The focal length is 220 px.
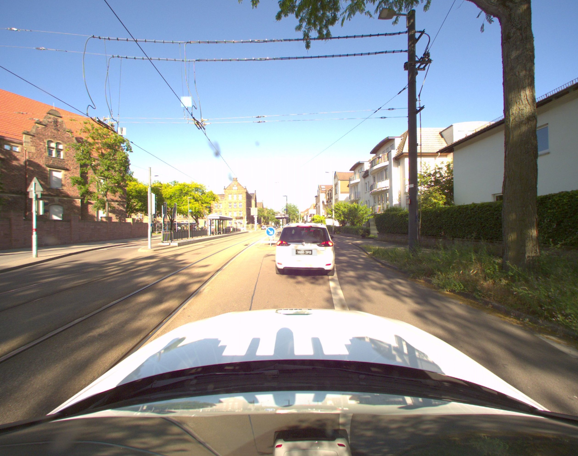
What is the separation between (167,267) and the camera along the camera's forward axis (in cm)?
878

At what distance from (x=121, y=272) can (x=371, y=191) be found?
2875cm

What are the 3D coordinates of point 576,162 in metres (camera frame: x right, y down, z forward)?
(12.80, -2.88, 9.76)

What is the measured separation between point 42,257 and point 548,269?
1936 cm

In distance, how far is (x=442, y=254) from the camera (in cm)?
581

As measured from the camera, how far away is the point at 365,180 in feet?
111

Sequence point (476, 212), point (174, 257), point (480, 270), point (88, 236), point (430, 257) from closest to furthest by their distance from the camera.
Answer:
point (480, 270)
point (430, 257)
point (476, 212)
point (174, 257)
point (88, 236)

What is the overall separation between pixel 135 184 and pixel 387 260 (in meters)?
64.3

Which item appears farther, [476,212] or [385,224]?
[385,224]

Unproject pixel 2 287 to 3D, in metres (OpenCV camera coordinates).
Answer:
(-7.80, 1.59, 6.14)

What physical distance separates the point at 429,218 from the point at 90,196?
40486 mm

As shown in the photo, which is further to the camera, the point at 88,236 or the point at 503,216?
the point at 88,236

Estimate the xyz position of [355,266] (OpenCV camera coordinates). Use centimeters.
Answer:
(254, 143, 848)

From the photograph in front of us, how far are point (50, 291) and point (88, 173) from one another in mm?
39151

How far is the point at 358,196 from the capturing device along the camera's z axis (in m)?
35.9

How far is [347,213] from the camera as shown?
1184 inches

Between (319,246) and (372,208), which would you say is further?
(372,208)

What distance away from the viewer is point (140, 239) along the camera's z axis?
1150 inches

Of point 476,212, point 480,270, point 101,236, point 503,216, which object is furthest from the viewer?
point 101,236

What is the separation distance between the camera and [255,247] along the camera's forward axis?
15745 mm

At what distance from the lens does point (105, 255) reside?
41.0ft

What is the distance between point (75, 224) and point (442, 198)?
103 ft

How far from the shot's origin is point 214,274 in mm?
7281
